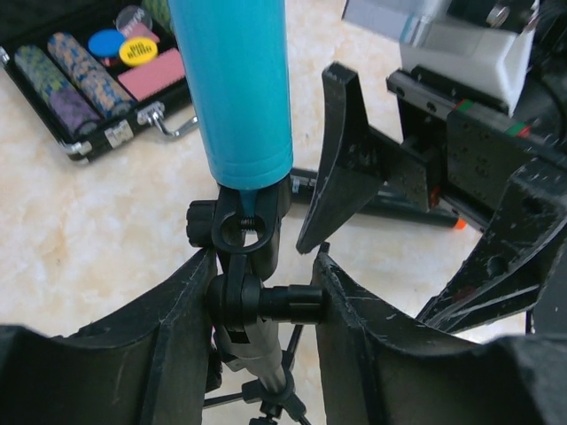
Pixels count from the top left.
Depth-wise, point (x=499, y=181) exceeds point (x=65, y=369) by 13.8 cm.
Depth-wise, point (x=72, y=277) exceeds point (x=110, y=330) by 29.1 cm.
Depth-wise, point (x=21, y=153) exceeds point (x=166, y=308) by 35.3 cm.
